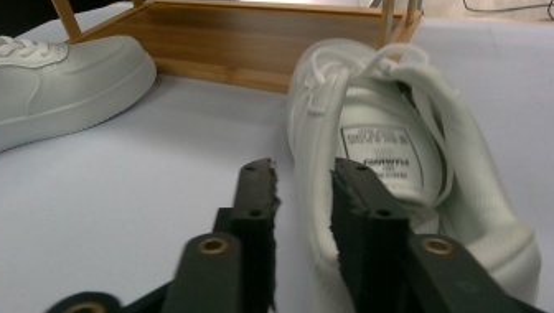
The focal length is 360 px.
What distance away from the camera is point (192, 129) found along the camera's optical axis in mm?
337

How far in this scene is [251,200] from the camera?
3.28 inches

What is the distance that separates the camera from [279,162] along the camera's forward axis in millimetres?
290

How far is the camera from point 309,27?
1.580 feet

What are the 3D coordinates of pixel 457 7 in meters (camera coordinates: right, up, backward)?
(1.043, 0.862, -2.098)

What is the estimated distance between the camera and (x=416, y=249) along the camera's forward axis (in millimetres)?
67

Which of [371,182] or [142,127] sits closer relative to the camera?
[371,182]

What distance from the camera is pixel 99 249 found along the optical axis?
241 millimetres

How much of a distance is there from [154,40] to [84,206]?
0.307 m

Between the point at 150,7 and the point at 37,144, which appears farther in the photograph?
the point at 150,7

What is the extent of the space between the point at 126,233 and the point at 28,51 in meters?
0.202

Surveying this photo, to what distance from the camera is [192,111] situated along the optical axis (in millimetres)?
360

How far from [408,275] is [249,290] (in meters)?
0.033

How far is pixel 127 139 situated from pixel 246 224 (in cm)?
29.3

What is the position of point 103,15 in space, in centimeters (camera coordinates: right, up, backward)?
(-30.3, 24.5, -62.5)

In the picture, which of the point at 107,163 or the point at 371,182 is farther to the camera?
the point at 107,163

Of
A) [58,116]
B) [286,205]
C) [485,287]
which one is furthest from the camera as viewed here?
[58,116]

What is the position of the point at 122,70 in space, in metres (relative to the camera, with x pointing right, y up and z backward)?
(-0.153, 0.086, -0.357)

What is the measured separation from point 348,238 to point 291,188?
18.6cm

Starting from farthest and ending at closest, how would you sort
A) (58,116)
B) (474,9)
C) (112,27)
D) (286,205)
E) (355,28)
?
(474,9) → (112,27) → (355,28) → (58,116) → (286,205)

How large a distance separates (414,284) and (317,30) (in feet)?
1.466

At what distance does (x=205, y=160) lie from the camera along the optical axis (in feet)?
0.985

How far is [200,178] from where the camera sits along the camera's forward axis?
28.5 centimetres
